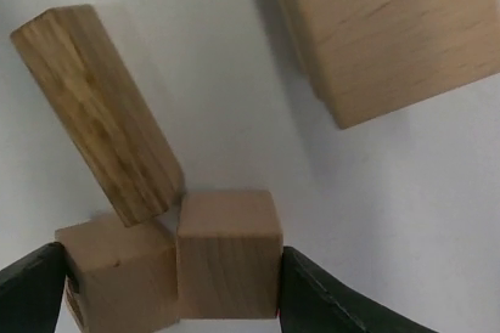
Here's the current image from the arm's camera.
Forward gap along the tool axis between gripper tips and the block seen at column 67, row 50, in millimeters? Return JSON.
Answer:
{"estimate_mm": 20}
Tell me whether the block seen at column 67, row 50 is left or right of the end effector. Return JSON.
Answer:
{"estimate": "left"}
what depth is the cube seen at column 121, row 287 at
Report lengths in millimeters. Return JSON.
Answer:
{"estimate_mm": 146}
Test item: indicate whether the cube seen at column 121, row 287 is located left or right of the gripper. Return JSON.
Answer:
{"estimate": "left"}
